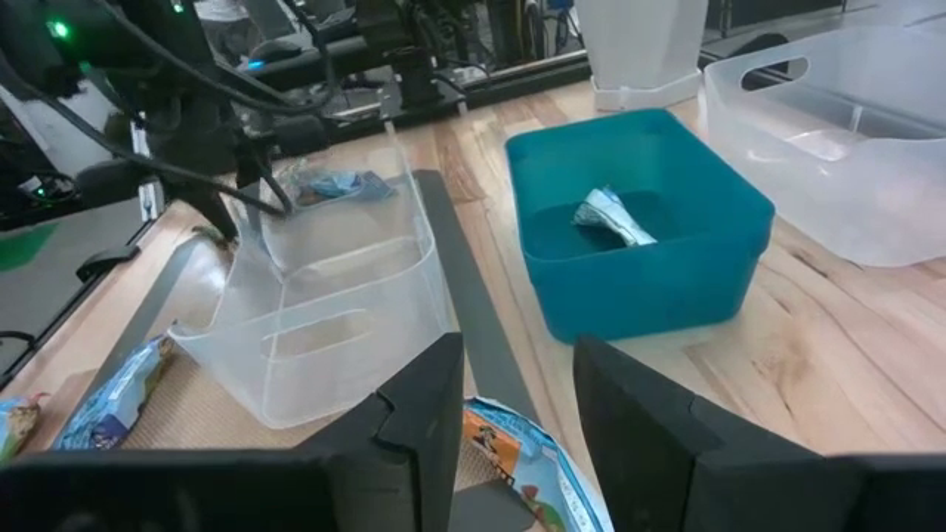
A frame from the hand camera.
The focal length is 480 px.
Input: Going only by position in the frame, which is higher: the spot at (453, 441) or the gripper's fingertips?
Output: The gripper's fingertips
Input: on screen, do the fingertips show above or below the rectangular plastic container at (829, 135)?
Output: Below
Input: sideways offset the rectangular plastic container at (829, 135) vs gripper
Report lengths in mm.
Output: Right by 285 mm
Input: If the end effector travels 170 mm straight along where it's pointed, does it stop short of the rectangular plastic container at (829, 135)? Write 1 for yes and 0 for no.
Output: 1
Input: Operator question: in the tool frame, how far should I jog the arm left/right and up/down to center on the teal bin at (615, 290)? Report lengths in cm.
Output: Right by 6.2 cm, down by 4.3 cm
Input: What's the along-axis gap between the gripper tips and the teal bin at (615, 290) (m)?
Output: Approx. 0.134 m
